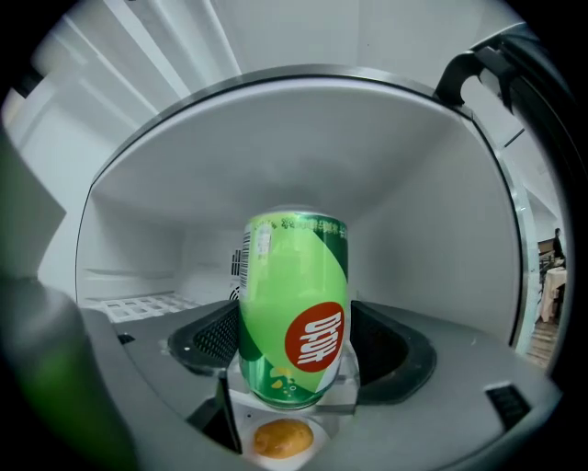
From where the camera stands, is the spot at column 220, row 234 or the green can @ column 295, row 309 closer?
green can @ column 295, row 309
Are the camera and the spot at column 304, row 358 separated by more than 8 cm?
no
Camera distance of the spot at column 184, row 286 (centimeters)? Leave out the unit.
23.9
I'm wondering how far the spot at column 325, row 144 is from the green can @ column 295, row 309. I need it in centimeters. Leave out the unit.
7.8
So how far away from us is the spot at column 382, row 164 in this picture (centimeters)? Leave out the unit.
7.0
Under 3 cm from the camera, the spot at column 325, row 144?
no
